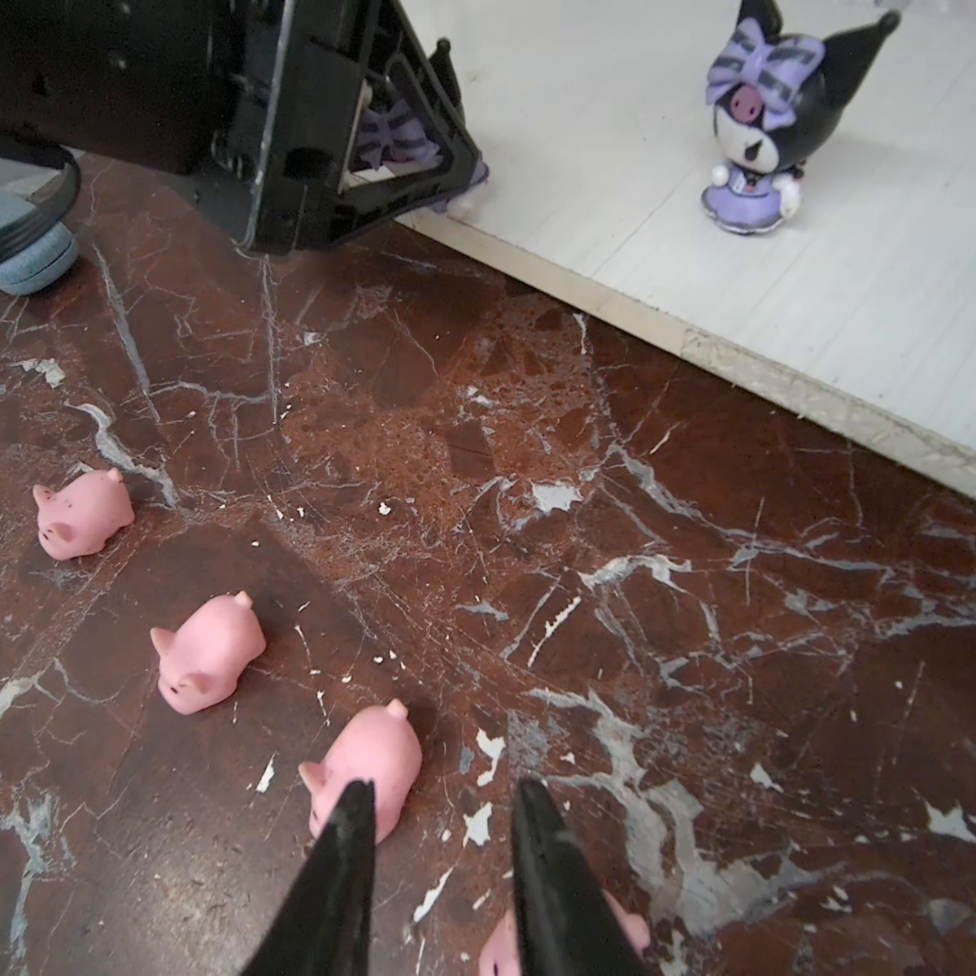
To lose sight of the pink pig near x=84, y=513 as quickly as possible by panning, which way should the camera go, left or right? right
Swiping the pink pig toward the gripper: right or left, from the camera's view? right
